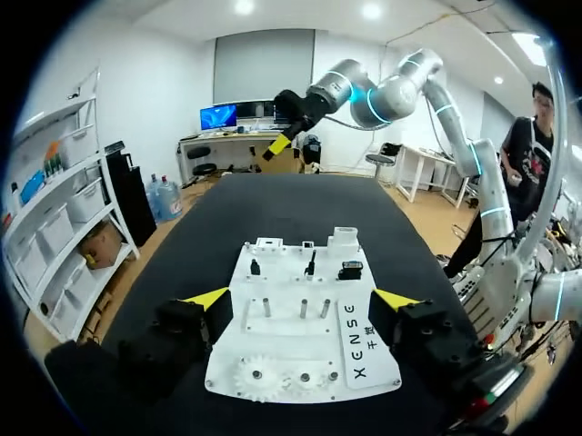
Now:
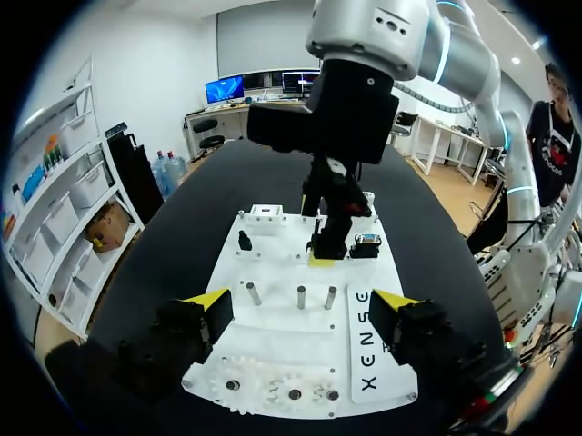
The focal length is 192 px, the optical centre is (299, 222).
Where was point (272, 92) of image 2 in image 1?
[263, 122]
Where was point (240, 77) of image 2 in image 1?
[234, 105]
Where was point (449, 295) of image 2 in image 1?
hidden
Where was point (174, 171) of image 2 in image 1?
[167, 195]
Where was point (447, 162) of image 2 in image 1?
[432, 187]
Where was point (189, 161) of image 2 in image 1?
[181, 186]
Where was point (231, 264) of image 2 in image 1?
[242, 286]
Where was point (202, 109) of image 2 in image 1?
[195, 135]
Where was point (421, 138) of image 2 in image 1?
[406, 166]
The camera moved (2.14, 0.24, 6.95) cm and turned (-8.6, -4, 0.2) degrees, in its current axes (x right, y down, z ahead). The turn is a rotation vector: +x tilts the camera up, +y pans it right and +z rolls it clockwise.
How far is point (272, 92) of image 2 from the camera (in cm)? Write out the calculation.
Match in image 1: (263, 122)
Lens distortion: too large to triangulate
Depth by eye ~ 251.3 cm
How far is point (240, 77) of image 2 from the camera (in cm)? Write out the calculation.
Match in image 1: (234, 105)
Lens distortion: too large to triangulate
Depth by eye ~ 217.3 cm
